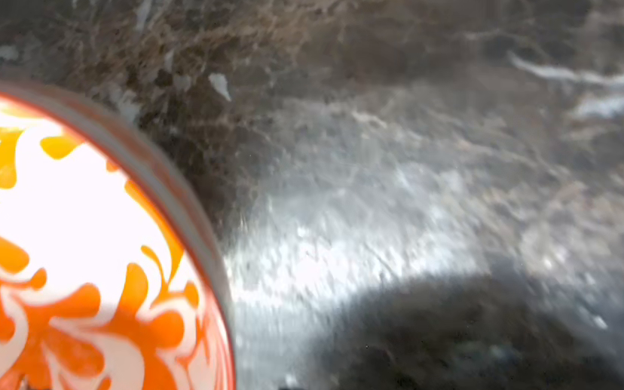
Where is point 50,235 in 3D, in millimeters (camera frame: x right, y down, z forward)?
(-83, 14, 151)

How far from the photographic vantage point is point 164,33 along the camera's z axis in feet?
0.443

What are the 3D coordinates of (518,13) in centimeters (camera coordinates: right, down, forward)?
(4.4, -3.9, 13.0)

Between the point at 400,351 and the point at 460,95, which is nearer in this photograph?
the point at 460,95

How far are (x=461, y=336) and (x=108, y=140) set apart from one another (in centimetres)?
11.8

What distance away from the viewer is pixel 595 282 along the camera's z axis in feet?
0.518

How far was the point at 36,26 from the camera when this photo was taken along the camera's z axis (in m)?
0.136

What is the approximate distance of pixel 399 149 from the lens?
146 millimetres

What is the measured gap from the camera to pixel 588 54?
0.133m

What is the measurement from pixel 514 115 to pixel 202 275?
0.086 m

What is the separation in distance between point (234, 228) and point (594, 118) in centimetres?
9.3

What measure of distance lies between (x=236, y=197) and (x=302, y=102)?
0.035 meters

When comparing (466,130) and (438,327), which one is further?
(438,327)

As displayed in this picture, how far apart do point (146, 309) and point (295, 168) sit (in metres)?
0.060

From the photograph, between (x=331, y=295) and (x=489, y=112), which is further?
(x=331, y=295)

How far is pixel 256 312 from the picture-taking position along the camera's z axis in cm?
17.4

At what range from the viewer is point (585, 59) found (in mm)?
134

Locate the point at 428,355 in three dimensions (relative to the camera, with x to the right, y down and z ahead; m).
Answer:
(0.030, 0.042, 0.173)

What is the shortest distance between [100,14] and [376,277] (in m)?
0.107

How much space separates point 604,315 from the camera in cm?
16.2

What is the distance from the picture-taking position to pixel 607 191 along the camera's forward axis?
0.482 ft
